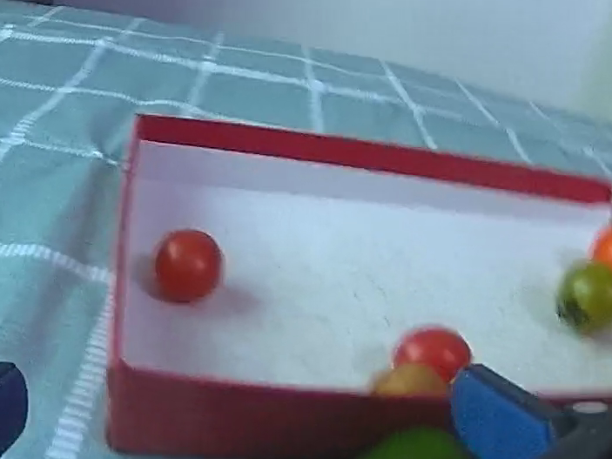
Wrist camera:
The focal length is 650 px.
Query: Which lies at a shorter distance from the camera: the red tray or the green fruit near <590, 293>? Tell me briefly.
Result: Going with the green fruit.
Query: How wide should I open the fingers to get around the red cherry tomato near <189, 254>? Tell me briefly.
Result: 25 mm, roughly.
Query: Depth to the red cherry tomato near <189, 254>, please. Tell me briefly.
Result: 237 mm or so.
